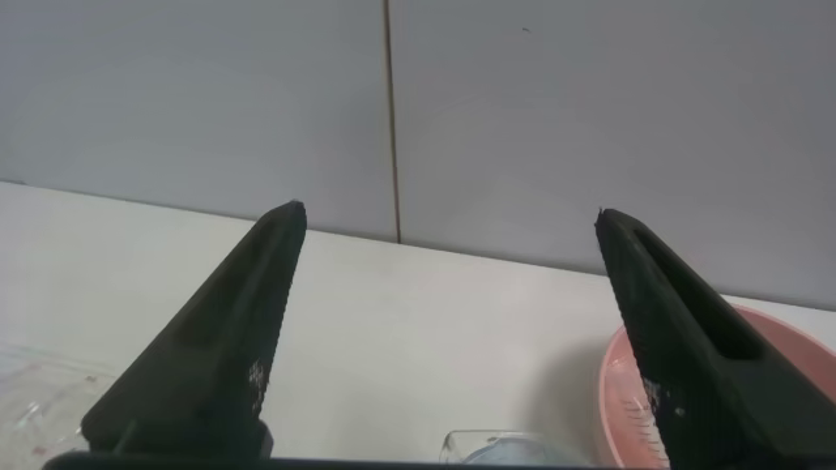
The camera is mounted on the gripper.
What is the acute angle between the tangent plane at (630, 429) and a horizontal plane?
31 degrees
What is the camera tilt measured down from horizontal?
49 degrees
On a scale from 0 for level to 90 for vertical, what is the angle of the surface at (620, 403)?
17 degrees
